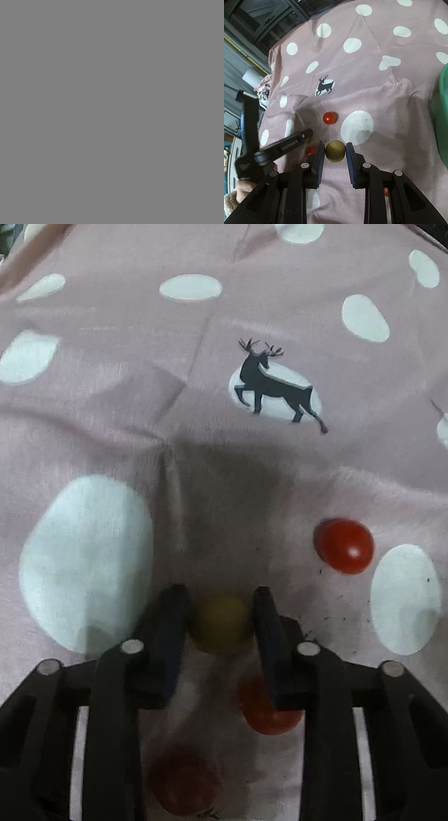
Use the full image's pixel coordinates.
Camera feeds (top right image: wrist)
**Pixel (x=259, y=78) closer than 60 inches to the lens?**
Yes

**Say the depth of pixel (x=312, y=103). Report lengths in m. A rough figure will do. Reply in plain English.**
Along the camera's viewing axis, pixel (x=312, y=103) is 0.26 meters out.

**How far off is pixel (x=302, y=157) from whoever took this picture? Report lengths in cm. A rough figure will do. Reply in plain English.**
The distance between the lens and pixel (x=302, y=157) is 22 centimeters.

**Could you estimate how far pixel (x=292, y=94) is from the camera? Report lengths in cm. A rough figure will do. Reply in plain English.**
Pixel (x=292, y=94) lies at roughly 39 centimeters from the camera.

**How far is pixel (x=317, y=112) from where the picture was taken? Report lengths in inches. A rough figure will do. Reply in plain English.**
In camera coordinates, pixel (x=317, y=112) has a depth of 10 inches.

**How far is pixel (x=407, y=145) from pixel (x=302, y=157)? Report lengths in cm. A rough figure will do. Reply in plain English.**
As the crow flies, pixel (x=407, y=145) to pixel (x=302, y=157) is 22 centimeters.

